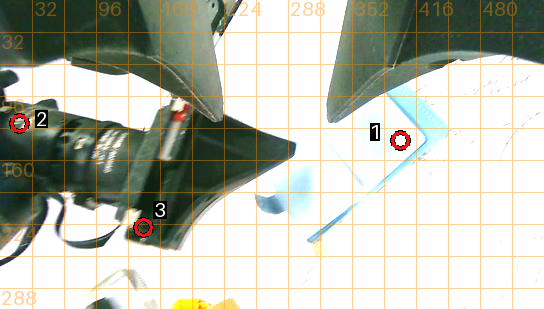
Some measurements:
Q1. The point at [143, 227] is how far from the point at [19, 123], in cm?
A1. 10.6cm

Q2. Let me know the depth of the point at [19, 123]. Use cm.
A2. 17.5cm

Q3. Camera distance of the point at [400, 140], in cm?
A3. 18.3cm

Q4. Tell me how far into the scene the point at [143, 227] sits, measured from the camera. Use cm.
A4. 16.5cm

